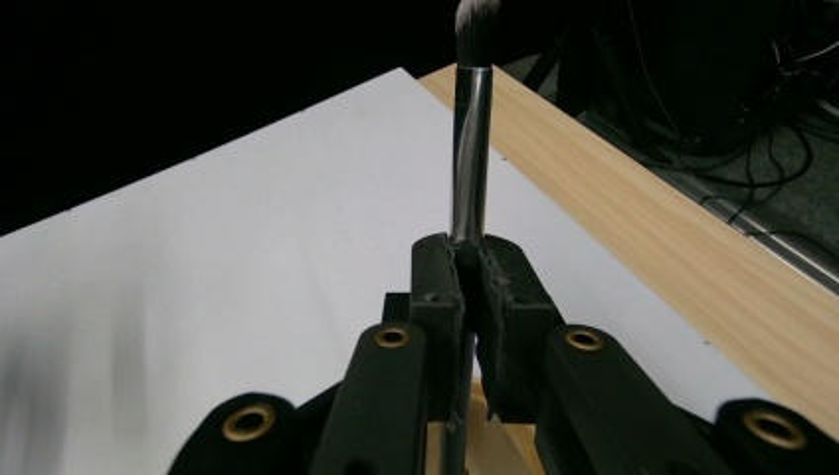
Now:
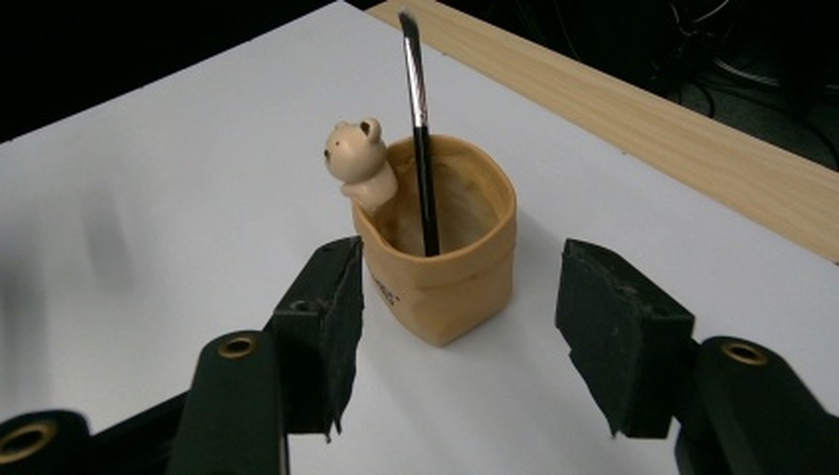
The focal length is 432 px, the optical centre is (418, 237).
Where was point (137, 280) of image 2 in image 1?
[153, 419]
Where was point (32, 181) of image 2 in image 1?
[76, 265]
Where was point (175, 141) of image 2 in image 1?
[213, 235]
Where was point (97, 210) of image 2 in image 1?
[129, 316]
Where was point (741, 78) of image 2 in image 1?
out of view
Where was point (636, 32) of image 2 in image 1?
[725, 72]
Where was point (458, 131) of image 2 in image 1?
hidden
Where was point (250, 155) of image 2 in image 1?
[284, 268]
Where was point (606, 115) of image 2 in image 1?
[689, 262]
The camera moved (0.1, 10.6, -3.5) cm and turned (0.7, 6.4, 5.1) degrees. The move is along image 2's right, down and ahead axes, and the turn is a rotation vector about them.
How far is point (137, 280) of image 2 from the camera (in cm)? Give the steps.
Match in image 1: (153, 419)
Lens distortion: small
With the camera's turn undone = (153, 419) rotated by (-0.7, -6.4, -5.1) degrees = (99, 467)
Disparity in y = 467 - 280 = 187 px
Pixels from centre = 467 - 237 = 230 px
Depth = (focal length * move down - pixels from centre * move ahead) / disparity = (432 * 10.6 - 230 * (-3.5)) / 187 = (4579.2 - (-805)) / 187 = 5384.2 / 187 = 28.8 cm
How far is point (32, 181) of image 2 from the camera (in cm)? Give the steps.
Match in image 1: (76, 265)
Lens distortion: small
With the camera's turn undone = (76, 265) rotated by (-0.7, -6.4, -5.1) degrees = (-6, 309)
Disparity in y = 309 - 181 = 128 px
Pixels from centre = 309 - 237 = 72 px
Depth = (focal length * move down - pixels from centre * move ahead) / disparity = (432 * 10.6 - 72 * (-3.5)) / 128 = (4579.2 - (-252)) / 128 = 4831.2 / 128 = 37.7 cm
